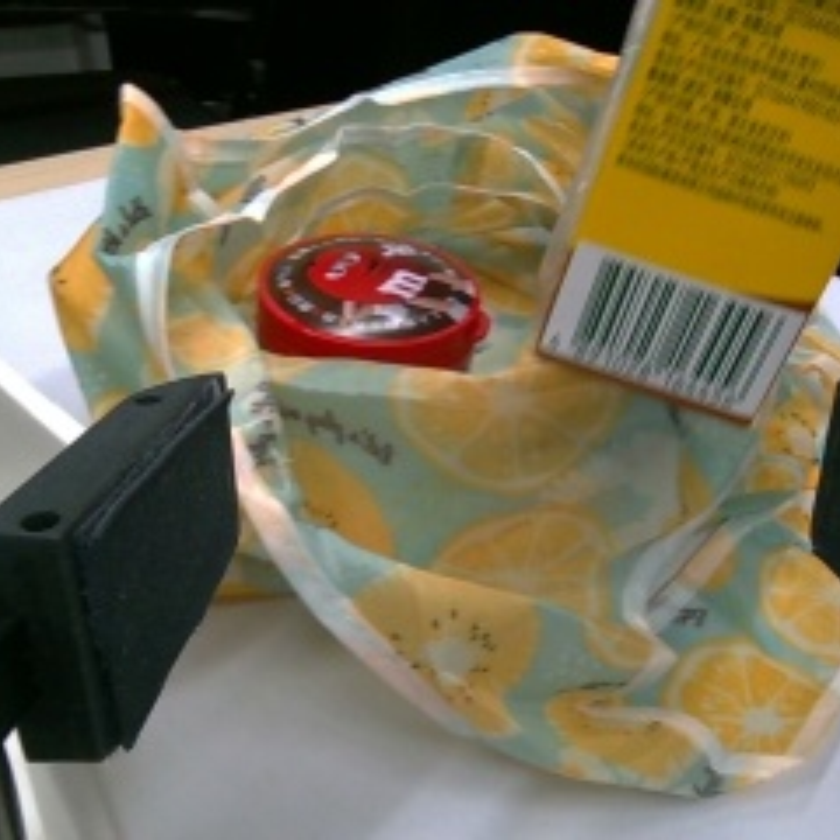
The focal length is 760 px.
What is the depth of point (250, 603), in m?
0.218
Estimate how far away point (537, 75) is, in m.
0.296
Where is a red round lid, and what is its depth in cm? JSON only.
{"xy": [372, 306], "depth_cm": 20.6}
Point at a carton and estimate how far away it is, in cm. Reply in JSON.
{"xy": [757, 180], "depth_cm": 11.2}
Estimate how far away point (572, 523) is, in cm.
18.9
